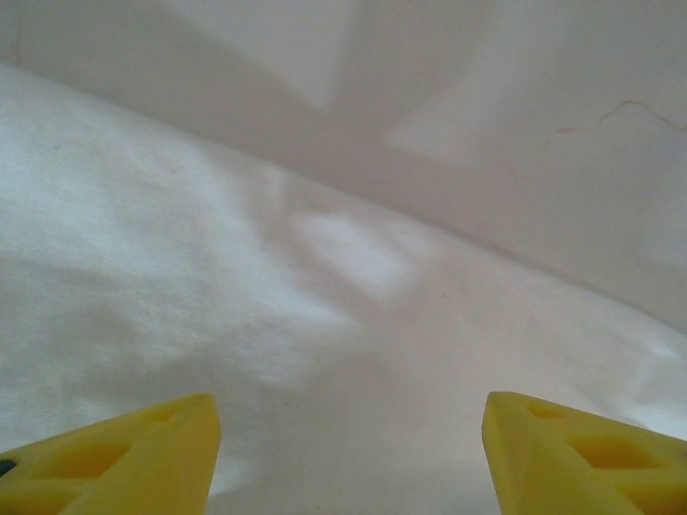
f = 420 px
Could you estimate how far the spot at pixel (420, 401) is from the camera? about 15.2 cm
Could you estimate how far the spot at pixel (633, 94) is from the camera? about 20.8 cm
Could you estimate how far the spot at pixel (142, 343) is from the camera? about 12.2 cm
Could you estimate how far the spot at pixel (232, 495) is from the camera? about 12.7 cm
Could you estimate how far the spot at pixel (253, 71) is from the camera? about 14.0 cm
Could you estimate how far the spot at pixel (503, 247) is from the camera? about 17.1 cm
